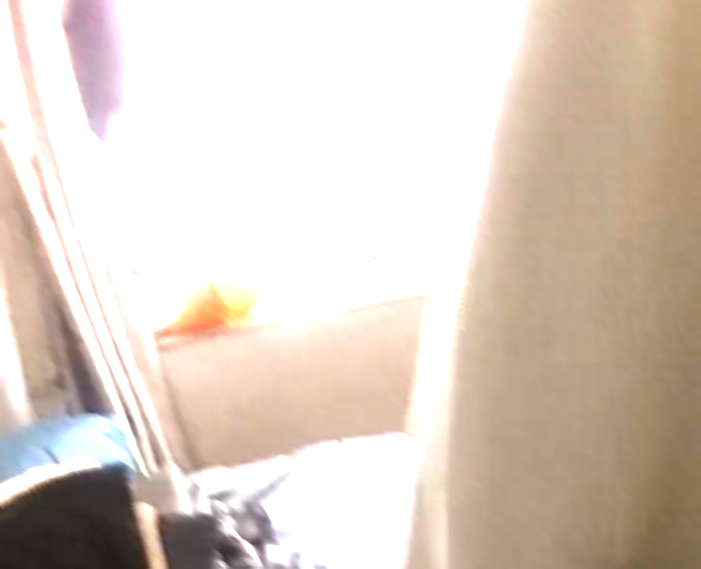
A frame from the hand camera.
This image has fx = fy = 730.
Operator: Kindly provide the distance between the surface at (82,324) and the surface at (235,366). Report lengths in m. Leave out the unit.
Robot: 0.41
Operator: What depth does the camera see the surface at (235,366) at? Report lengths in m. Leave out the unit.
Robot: 1.85
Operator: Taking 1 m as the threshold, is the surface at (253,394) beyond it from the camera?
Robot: yes
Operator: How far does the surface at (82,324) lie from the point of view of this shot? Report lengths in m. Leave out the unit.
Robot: 1.64
